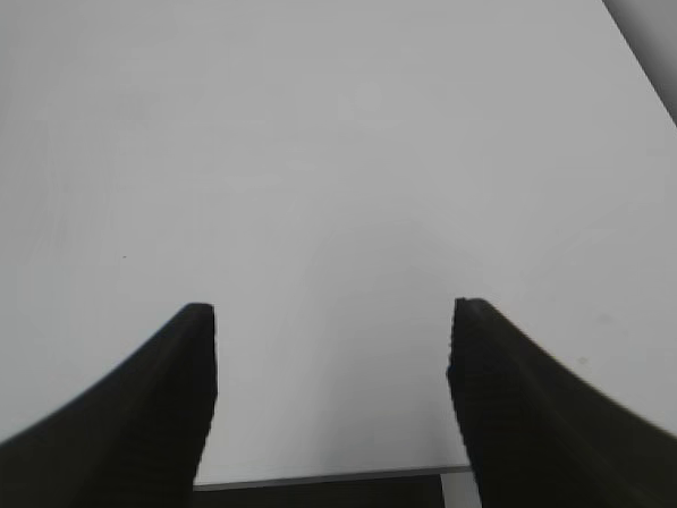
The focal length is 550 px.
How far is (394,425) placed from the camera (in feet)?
1.11

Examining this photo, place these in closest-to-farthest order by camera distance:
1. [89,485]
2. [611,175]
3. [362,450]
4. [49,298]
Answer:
1. [89,485]
2. [362,450]
3. [49,298]
4. [611,175]

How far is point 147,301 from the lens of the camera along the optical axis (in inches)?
15.11

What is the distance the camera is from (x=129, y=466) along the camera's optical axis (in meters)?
0.08

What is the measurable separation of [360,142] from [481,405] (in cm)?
38.2

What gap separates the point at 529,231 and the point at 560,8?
294 millimetres

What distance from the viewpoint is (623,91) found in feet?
1.64

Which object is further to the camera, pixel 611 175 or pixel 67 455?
pixel 611 175

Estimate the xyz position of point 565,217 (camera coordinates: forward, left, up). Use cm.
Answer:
(42.3, -17.2, 2.8)

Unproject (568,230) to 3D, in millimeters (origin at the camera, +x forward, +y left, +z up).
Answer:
(416, -171, 18)

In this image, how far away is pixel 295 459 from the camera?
1.080ft

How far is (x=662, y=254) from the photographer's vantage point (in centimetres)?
40.5

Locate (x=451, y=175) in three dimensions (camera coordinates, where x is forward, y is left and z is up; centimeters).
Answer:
(44.5, -9.1, 6.3)

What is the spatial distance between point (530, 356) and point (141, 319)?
0.33m

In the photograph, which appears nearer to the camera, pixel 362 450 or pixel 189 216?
pixel 362 450

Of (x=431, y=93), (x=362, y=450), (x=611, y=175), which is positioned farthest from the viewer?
(x=431, y=93)

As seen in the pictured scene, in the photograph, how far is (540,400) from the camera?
8.1 cm

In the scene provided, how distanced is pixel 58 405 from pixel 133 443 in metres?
0.31

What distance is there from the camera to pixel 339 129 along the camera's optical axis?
1.547ft

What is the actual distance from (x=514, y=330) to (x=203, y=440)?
0.211 feet

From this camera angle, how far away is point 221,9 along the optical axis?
562 mm

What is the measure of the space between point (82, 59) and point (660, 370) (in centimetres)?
53.8

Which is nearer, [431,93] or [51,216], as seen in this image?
[51,216]
